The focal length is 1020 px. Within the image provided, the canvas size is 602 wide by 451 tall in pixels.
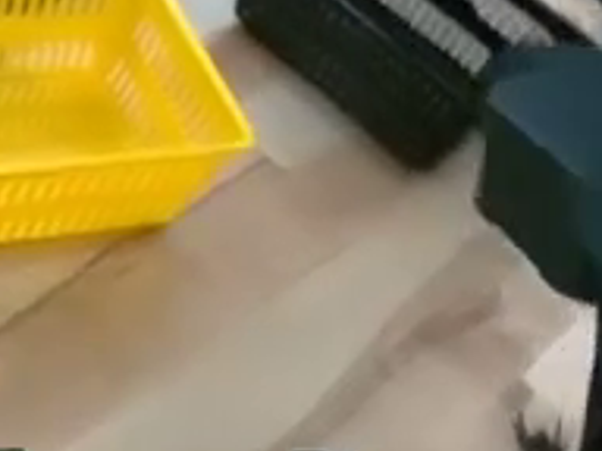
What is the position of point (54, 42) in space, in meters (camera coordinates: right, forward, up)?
(-0.106, 0.436, 0.080)

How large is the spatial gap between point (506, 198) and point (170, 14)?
21.3 cm

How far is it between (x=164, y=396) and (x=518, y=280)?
19.1 centimetres

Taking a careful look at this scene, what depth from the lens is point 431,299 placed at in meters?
0.456

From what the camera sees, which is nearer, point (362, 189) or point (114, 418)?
point (114, 418)

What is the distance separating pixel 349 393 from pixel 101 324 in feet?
0.328

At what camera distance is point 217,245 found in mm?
426

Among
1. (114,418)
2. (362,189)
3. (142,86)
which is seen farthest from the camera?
(362,189)

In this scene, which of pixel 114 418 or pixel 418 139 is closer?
pixel 114 418

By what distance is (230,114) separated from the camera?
0.392m

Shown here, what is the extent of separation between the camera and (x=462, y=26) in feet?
1.854

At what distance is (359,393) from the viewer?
1.327 ft

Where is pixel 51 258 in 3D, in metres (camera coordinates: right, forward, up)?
(-0.096, 0.385, -0.012)

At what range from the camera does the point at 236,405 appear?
0.377 metres

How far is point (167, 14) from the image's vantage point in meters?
0.421

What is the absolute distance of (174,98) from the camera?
0.419m

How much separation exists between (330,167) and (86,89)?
11.8cm

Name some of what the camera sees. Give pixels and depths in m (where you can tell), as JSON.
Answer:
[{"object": "black bin", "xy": [406, 14]}, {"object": "yellow basket", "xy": [10, 92], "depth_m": 0.431}]
